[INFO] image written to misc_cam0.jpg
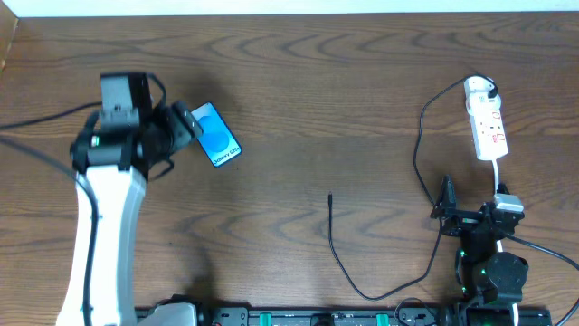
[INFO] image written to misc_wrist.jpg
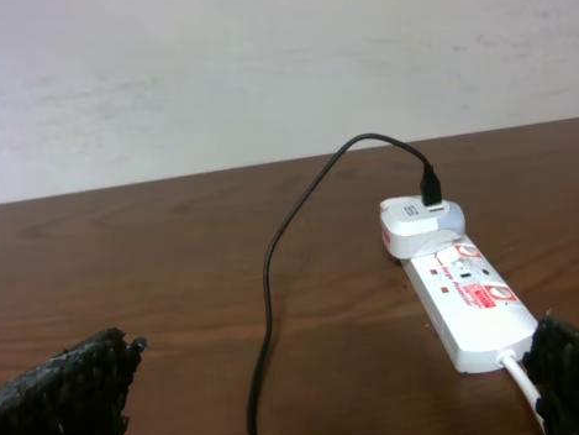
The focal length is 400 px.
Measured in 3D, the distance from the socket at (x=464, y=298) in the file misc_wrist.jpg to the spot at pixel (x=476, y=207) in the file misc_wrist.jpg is 182 millimeters.
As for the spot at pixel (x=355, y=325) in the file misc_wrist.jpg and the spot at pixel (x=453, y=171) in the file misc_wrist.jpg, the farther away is the spot at pixel (x=453, y=171) in the file misc_wrist.jpg.
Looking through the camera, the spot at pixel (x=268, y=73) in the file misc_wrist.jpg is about 559 millimeters away.
